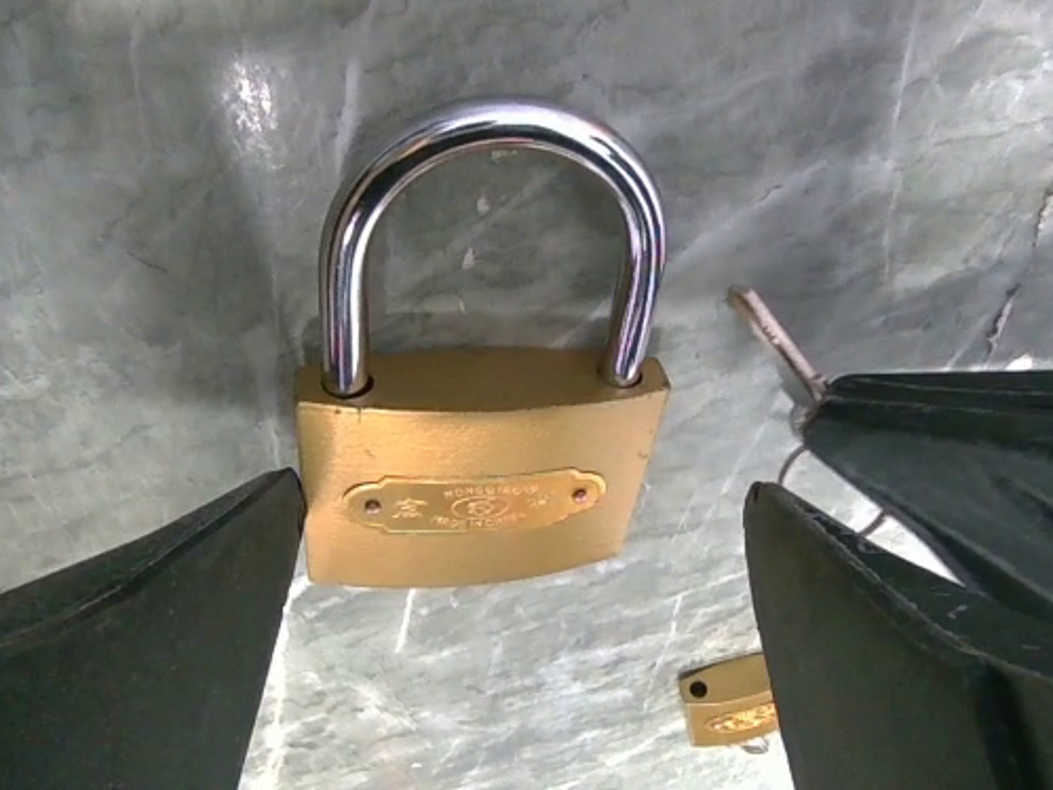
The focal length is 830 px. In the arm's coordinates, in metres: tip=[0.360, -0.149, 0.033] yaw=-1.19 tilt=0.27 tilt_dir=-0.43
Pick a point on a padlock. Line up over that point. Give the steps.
Padlock: pixel (480, 493)
Where the gripper would land: (519, 476)
Offset right in the picture ≈ -0.007 m
Offset up in the picture ≈ -0.002 m
Picture right, in the arm's axes = (cos(yaw), sin(yaw)) = (cos(-1.19), sin(-1.19)) = (0.372, -0.928)
Picture up, in the arm's axes = (-sin(yaw), cos(yaw)) = (0.928, 0.372)
Move = offset right × picture right + offset up × picture up = -0.007 × (0.372, -0.928) + (-0.002) × (0.928, 0.372) = (-0.004, 0.006) m
New position = tip + move = (0.360, -0.149) + (-0.004, 0.006) = (0.356, -0.143) m
Length of the move = √((-0.004)² + 0.006²) = 0.007 m
Already lined up (within 0.02 m)? 0.007 < 0.02, so yes
